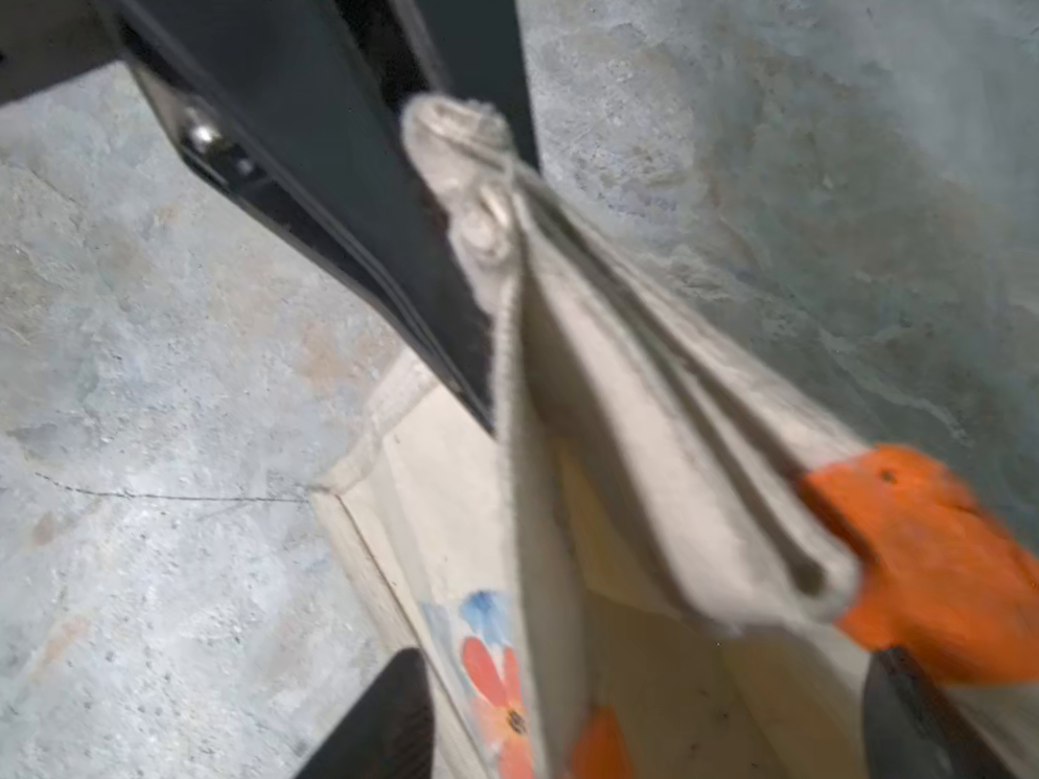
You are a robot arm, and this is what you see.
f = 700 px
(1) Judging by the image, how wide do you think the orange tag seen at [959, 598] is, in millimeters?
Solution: 22 mm
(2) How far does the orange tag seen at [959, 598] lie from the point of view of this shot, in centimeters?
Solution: 8.4 cm
